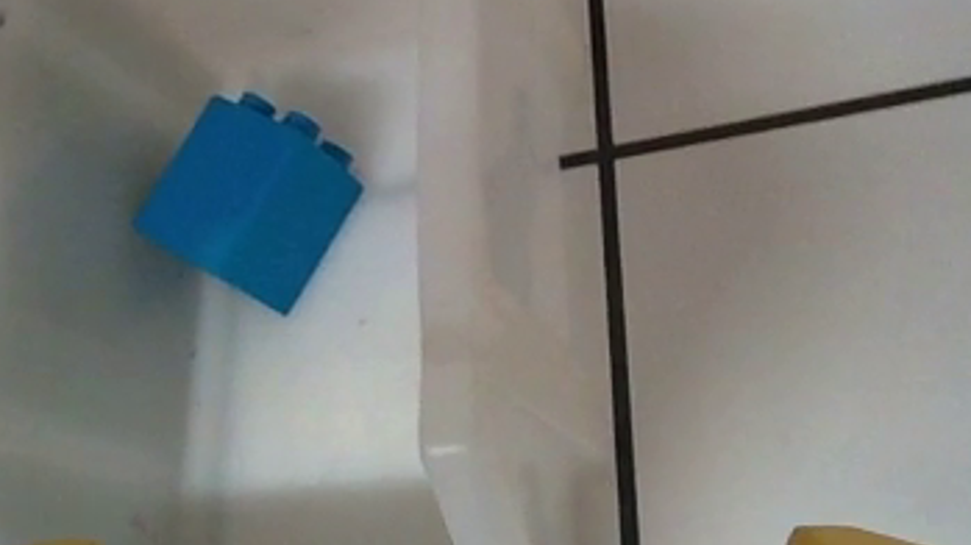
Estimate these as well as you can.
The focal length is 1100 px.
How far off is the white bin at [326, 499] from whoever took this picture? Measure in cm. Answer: That's 24.9 centimetres.
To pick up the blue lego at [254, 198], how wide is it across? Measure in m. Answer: Just about 0.043 metres.
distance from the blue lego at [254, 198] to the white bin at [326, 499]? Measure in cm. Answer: Estimated: 7.0 centimetres.
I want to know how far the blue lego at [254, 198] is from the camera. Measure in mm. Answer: I'd estimate 252 millimetres.
